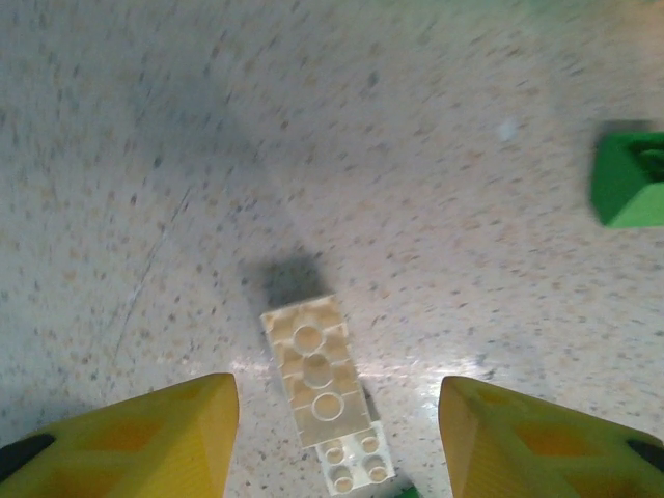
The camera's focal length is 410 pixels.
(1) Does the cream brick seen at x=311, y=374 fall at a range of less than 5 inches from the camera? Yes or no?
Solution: no
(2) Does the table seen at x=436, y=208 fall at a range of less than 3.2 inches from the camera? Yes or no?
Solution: no
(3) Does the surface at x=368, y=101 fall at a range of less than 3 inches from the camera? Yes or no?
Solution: no
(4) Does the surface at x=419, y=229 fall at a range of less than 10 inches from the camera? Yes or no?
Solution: yes
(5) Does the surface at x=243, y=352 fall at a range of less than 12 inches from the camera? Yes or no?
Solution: yes
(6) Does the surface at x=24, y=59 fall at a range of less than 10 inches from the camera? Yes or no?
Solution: yes
